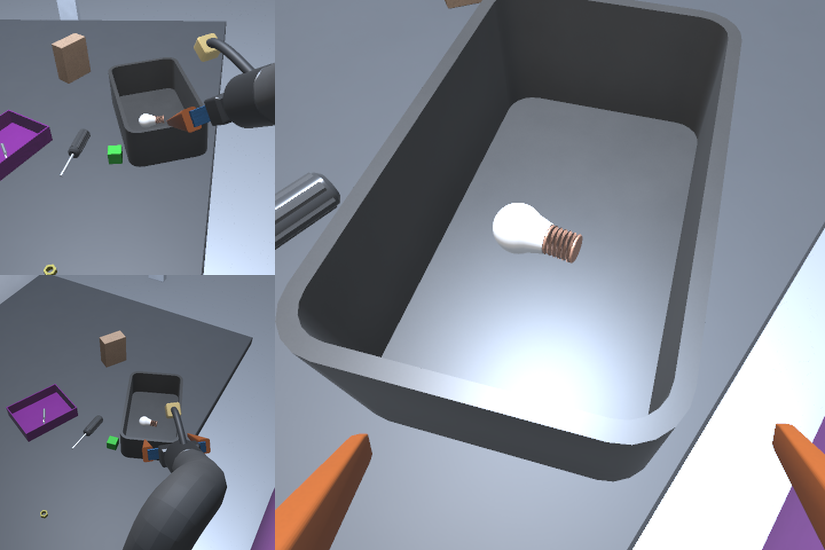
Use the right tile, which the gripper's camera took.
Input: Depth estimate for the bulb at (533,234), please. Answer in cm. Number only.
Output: 24.5
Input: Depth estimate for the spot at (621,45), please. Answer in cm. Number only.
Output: 28.4
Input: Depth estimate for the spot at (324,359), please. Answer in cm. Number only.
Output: 15.8
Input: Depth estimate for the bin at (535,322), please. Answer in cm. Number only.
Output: 24.3
